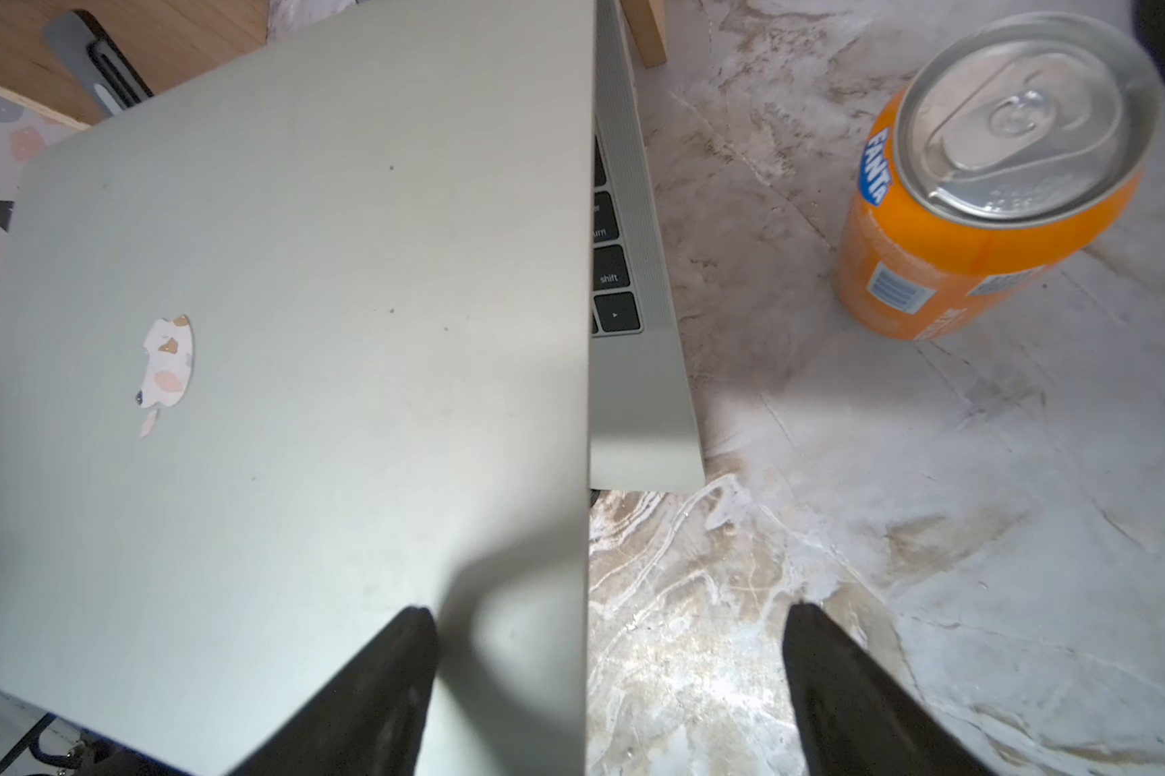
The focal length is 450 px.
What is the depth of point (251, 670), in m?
0.119
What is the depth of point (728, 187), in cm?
26.0
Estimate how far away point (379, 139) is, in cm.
13.2
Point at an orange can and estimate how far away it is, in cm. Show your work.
Location: (1002, 159)
Edges: (922, 70), (1051, 265)
Size in the image = √((1051 − 922)² + (265 − 70)²) = 234 px
Actual size ≈ 6.1 cm
Distance from the camera = focal length × actual size ÷ size in the image = 450 × 6.1 ÷ 234 = 11.7 cm
